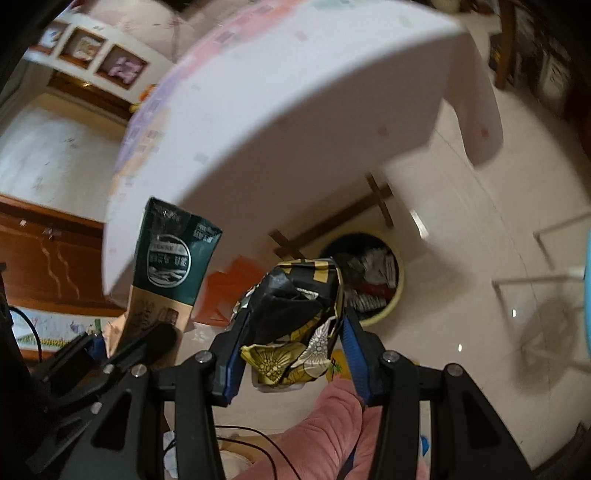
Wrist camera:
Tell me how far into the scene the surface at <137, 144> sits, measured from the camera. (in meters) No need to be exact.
About 0.37 meters.

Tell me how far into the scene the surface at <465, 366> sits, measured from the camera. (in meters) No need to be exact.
About 0.50 meters.

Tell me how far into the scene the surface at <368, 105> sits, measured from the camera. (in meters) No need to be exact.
About 0.16 meters.

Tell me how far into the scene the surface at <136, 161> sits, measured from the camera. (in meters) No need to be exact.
About 0.33 meters.

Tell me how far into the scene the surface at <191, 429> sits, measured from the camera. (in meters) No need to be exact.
About 0.04 meters.

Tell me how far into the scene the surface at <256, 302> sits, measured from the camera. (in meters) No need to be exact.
About 0.10 meters.

